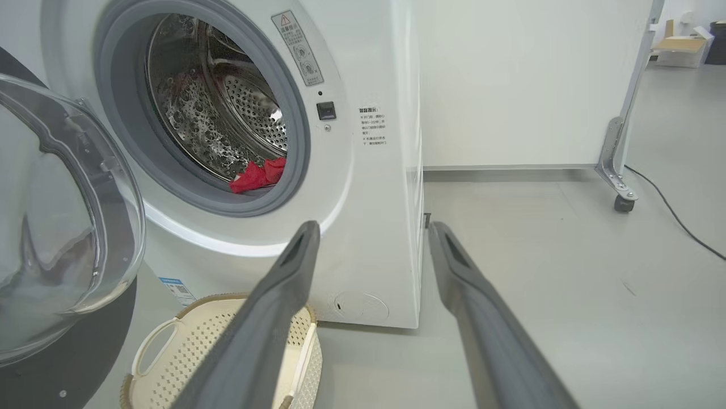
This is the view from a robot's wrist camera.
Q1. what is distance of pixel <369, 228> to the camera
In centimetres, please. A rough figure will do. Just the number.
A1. 40

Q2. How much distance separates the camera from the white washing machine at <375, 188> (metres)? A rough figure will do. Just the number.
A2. 0.36

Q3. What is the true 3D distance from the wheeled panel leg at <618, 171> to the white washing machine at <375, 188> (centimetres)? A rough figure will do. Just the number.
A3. 89

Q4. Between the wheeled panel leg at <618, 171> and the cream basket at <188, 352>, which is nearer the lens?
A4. cream basket

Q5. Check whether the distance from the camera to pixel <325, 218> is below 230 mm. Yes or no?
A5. No.

